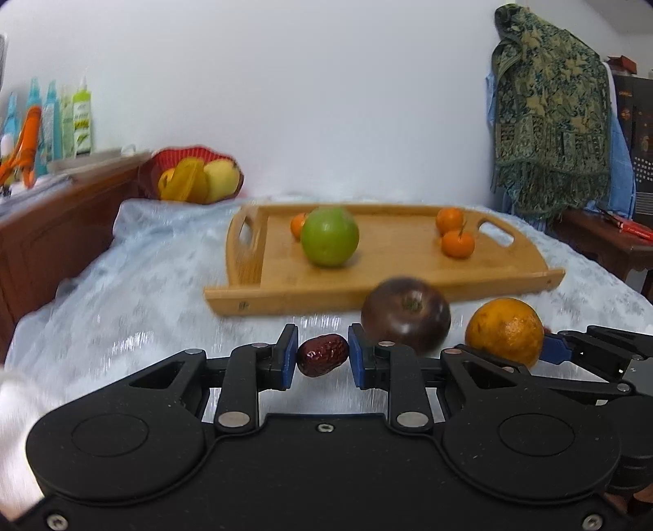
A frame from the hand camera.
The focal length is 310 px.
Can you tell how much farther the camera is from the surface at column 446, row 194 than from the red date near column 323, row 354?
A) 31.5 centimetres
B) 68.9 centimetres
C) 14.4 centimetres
B
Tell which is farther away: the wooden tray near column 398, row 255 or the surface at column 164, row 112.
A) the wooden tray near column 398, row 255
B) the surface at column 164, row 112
B
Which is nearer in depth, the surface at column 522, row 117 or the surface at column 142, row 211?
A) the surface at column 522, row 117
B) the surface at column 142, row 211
B
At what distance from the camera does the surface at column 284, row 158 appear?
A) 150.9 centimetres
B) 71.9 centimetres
B
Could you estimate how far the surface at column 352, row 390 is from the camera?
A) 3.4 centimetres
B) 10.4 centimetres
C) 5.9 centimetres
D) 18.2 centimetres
D
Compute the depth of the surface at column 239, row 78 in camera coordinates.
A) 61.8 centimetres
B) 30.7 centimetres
A
